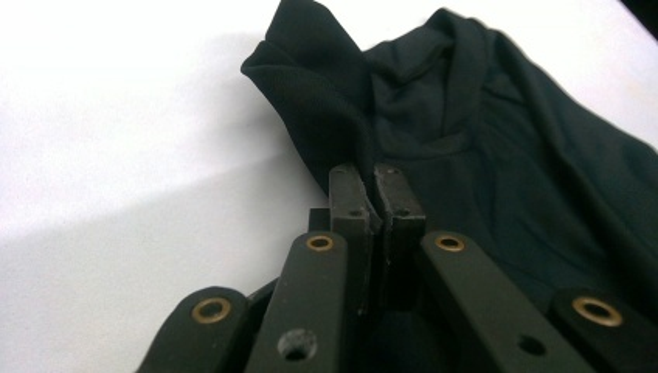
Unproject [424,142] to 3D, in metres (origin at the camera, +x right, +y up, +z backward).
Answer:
(0.045, 0.020, -0.157)

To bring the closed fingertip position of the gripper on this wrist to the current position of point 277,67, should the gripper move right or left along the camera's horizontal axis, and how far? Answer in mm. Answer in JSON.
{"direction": "left", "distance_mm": 27}

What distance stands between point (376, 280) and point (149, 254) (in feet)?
0.227

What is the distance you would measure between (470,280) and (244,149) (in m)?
0.096

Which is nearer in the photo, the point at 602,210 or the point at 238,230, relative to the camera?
the point at 238,230

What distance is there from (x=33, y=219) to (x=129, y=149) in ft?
0.109

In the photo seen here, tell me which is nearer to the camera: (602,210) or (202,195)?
(202,195)

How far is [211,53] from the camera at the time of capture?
0.144 m

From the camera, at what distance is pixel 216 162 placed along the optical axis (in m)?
0.124

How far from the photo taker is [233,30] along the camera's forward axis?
0.507 feet

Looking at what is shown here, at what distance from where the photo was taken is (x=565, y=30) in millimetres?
295

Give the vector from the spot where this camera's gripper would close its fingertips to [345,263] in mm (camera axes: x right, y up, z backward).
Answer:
(-7, -9, 47)

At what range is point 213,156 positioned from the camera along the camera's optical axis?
0.124 meters

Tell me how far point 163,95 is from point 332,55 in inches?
2.60

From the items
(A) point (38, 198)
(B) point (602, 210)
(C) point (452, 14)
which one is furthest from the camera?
(C) point (452, 14)

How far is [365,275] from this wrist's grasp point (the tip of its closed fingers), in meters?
0.034

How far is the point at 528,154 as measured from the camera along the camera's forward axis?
174 millimetres

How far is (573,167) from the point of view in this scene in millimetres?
165

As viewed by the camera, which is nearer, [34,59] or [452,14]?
[34,59]

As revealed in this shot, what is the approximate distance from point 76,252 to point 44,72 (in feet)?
0.218

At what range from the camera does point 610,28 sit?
334 millimetres

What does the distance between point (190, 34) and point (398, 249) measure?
128mm

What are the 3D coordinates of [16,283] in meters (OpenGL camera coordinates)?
(-0.082, -0.026, -0.088)

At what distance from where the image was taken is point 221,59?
0.474ft

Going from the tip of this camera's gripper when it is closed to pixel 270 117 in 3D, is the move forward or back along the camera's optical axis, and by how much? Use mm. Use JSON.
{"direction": "forward", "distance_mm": 28}

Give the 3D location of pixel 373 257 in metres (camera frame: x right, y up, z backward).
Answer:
(0.012, -0.018, -0.086)

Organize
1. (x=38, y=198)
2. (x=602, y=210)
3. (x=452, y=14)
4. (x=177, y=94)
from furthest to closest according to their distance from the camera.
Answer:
(x=452, y=14)
(x=602, y=210)
(x=177, y=94)
(x=38, y=198)
